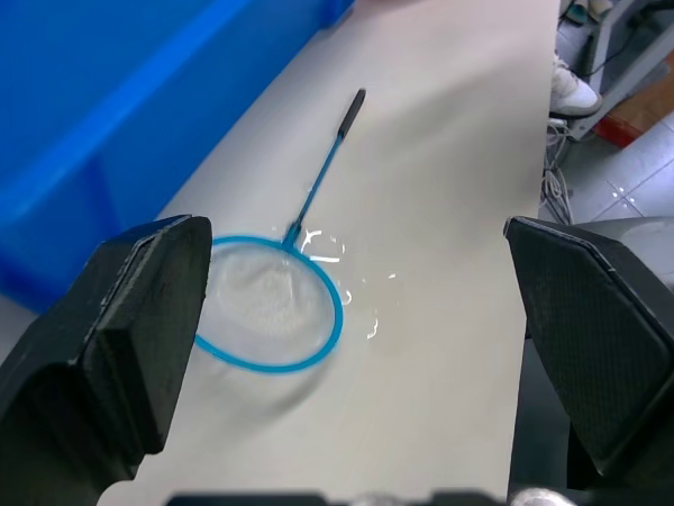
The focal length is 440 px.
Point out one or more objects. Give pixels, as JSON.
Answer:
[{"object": "hoop", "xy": [270, 304]}]

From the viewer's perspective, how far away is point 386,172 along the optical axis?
256 mm

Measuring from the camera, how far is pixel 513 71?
324 millimetres

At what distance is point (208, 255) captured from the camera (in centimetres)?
9.8

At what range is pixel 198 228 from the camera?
0.291 ft

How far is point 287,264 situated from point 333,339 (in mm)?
41

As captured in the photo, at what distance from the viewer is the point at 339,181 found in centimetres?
24.6

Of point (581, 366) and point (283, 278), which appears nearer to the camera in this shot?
point (581, 366)

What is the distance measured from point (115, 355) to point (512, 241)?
8.0cm

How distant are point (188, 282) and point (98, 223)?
0.098 meters

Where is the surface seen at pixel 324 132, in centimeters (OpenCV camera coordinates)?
(-0.8, -7.2, 26.4)

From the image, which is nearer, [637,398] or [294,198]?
[637,398]

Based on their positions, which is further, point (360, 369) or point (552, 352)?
point (360, 369)

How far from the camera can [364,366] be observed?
0.198m

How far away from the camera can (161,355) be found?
6.7 cm

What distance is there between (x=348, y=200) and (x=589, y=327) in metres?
0.178

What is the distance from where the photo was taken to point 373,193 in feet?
0.807

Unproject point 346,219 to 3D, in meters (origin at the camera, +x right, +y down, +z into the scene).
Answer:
(0.005, -0.017, 0.232)
